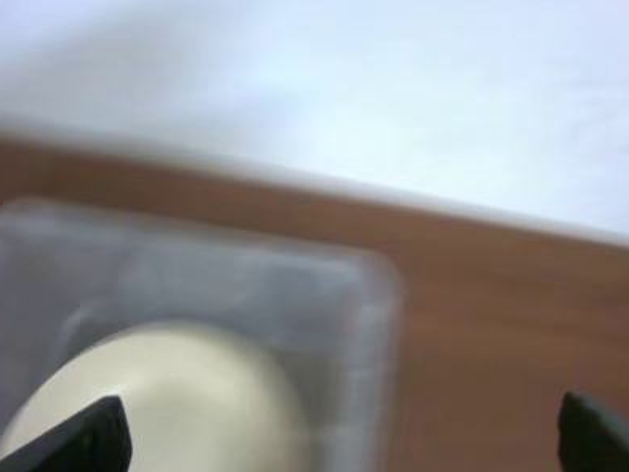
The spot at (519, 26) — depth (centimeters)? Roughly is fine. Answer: 35 centimeters.
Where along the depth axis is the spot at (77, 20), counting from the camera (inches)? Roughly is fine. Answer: 17 inches.
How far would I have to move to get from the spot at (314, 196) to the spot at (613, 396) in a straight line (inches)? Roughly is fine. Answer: 14 inches.
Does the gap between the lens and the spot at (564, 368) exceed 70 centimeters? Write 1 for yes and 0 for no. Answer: 0
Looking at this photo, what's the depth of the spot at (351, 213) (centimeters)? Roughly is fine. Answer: 56 centimeters.
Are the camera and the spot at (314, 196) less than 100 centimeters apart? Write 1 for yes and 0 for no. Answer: 1
